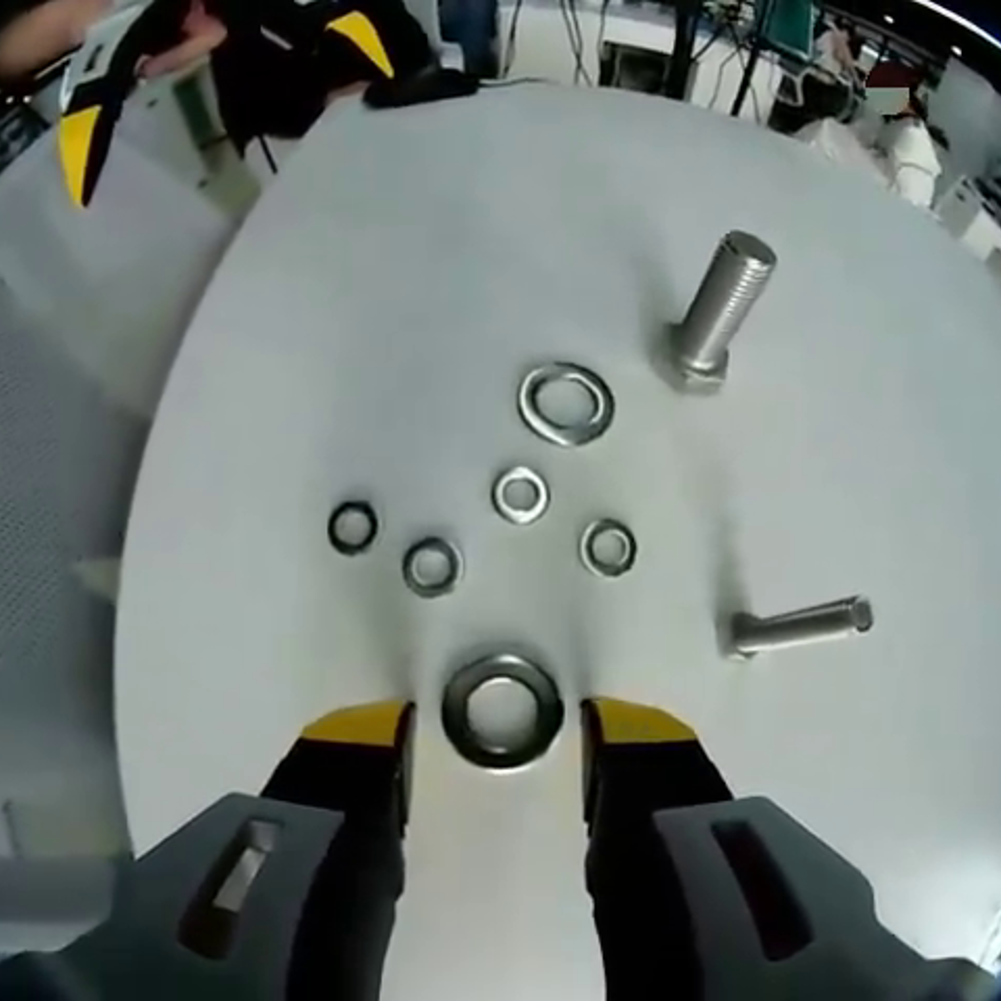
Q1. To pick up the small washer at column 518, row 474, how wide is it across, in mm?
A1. 19

